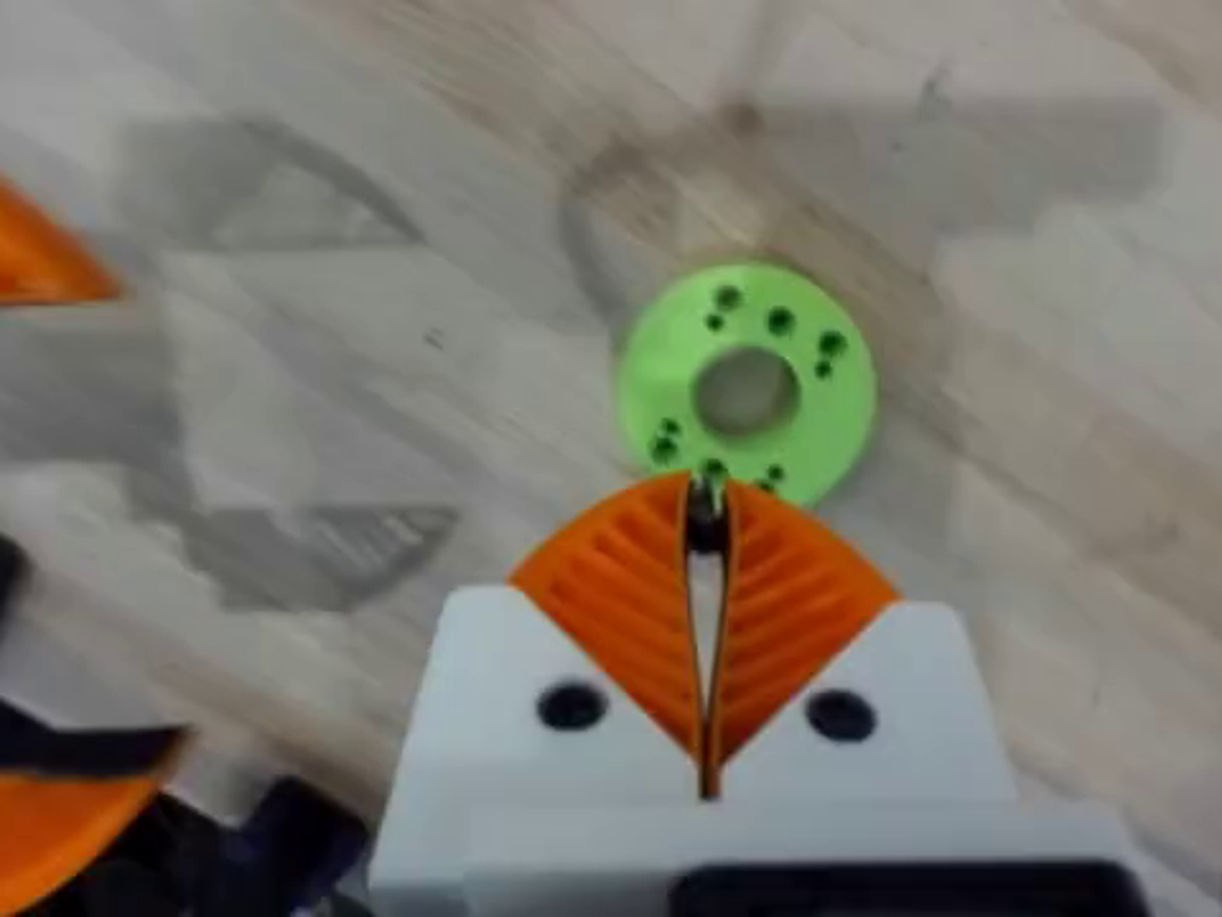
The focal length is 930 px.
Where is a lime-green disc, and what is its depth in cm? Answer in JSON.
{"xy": [747, 388], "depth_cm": 33.4}
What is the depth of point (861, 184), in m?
0.32
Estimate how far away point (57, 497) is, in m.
0.37
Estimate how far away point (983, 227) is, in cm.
31.9
